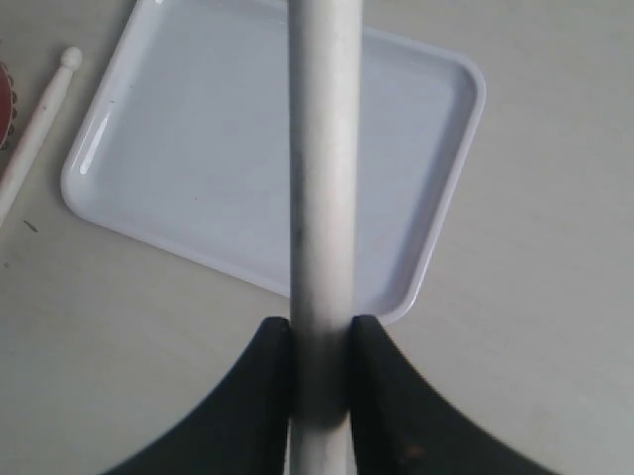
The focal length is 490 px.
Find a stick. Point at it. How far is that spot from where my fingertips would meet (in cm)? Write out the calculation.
Where the fingertips would meet: at (321, 356), depth ≈ 12.0 cm
Stick: at (324, 27), depth ≈ 8.7 cm
Ahead = object depth − fingertip depth = 8.7 − 12.0 = -3.3 cm
Right of the fingertips ≈ 0.0 cm
Down from the fingertips ≈ -6.8 cm
Straight-line distance = √(ahead² + right² + down²) = √((-3.3)² + 0.0² + (-6.8)²) = 7.6 cm
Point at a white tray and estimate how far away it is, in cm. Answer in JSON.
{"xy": [176, 165], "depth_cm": 35.0}
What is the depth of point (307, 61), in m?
0.089
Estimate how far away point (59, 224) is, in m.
0.354
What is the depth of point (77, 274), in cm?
34.7
